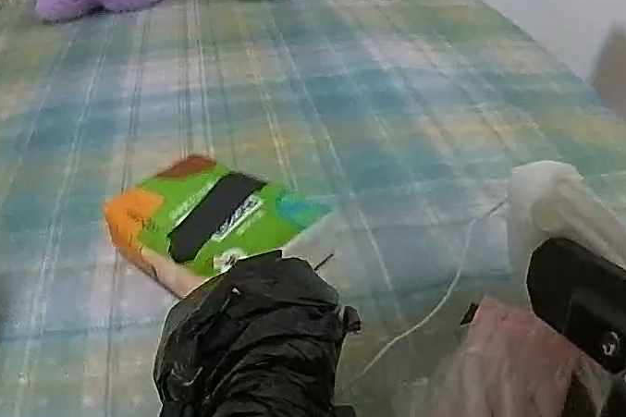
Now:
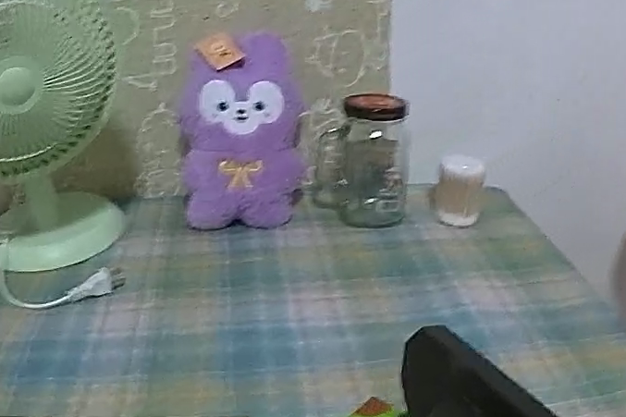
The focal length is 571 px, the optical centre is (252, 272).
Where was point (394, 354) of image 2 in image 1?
[251, 114]
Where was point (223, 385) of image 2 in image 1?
[7, 169]
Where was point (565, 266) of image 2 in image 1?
[520, 36]
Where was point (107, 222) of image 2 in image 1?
out of view
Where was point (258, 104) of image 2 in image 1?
out of view
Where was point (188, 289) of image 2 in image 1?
[9, 77]
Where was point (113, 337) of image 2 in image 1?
out of view
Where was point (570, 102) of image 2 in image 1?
out of view
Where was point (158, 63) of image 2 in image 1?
out of view
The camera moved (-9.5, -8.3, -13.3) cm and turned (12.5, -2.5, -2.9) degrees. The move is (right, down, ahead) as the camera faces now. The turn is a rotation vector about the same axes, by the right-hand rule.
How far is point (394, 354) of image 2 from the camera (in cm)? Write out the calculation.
Same point in image 1: (251, 114)
Lens distortion: small
Corrected for the turn = (251, 114) rotated by (-12.5, 2.5, 2.9) degrees = (280, 243)
Parallax in x = 280 - 394 = -114 px
Pixels from centre = 280 - 252 = 28 px
Depth = (focal length × move right - pixels from centre × move ahead) / parallax = (571 × (-9.5) - 28 × (-13.3)) / (-114) = (-5424.5 - (-372.4)) / (-114) = -5052.1 / (-114) = 44.3 cm
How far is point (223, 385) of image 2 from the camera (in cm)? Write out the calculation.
Same point in image 1: (7, 169)
Lens distortion: too large to triangulate
Depth ≈ 42.5 cm
